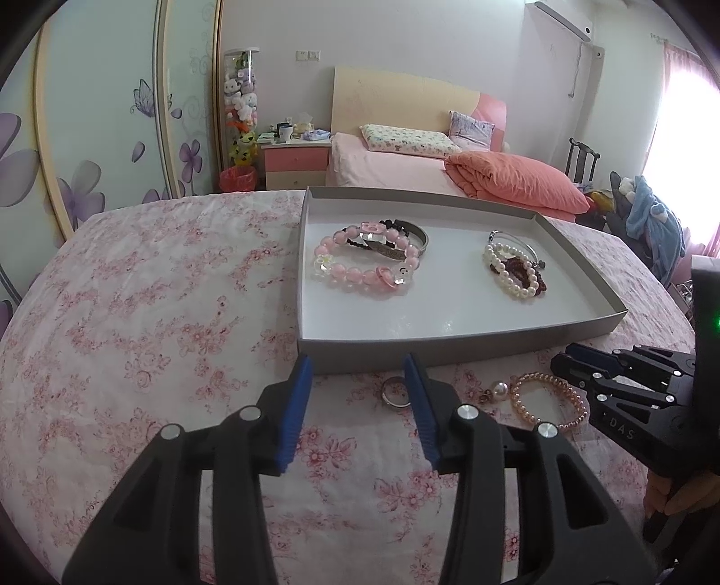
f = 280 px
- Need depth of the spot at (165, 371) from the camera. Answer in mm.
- 147 millimeters
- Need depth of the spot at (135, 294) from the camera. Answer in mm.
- 189 millimeters
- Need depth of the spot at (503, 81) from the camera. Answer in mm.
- 1634 millimeters
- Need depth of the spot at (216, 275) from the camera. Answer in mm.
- 219 millimeters
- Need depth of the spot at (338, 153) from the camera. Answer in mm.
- 1537 millimeters
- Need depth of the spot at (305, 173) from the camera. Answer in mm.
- 1764 millimeters
